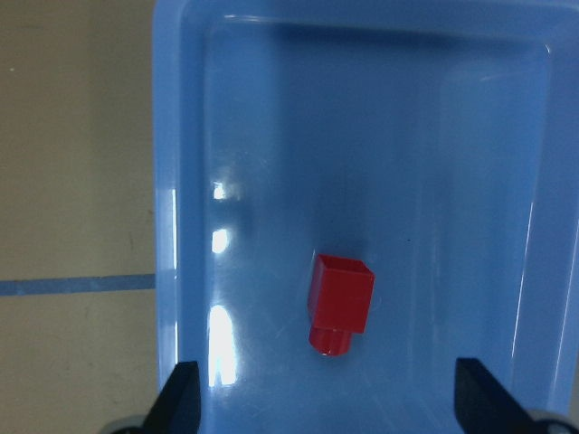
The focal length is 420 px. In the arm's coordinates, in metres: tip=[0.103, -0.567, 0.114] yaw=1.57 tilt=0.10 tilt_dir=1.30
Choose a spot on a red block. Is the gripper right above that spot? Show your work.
Red block: at (342, 282)
Spot straight below the gripper: (294, 281)
Gap right in the picture ~ 0.026 m
Gap up in the picture ~ 0.007 m
Picture right, in the arm's axes = (cos(yaw), sin(yaw)) = (cos(1.57), sin(1.57)) = (0.001, 1.000)
Picture up, in the arm's axes = (-sin(yaw), cos(yaw)) = (-1.000, 0.001)
Move = gap right * picture right + gap up * picture up = 0.026 * (0.001, 1.000) + 0.007 * (-1.000, 0.001) = (-0.007, 0.026) m
Goal = tip + move = (0.103, -0.567) + (-0.007, 0.026) = (0.096, -0.541) m
Length of the move = sqrt((-0.007)**2 + 0.026**2) = 0.027 m
Lined up (within 0.02 m)? 0.027 >= 0.02, so no
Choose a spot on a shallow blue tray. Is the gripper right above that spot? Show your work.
Shallow blue tray: at (399, 136)
Spot straight below the gripper: (294, 281)
Gap right in the picture ~ 0.069 m
Gap up in the picture ~ 0.093 m
Picture right, in the arm's axes = (cos(yaw), sin(yaw)) = (cos(1.57), sin(1.57)) = (0.001, 1.000)
Picture up, in the arm's axes = (-sin(yaw), cos(yaw)) = (-1.000, 0.001)
Move = gap right * picture right + gap up * picture up = 0.069 * (0.001, 1.000) + 0.093 * (-1.000, 0.001) = (-0.093, 0.069) m
Goal = tip + move = (0.103, -0.567) + (-0.093, 0.069) = (0.010, -0.498) m
Length of the move = sqrt((-0.093)**2 + 0.069**2) = 0.116 m
Lined up (within 0.02 m)? 0.116 >= 0.02, so no
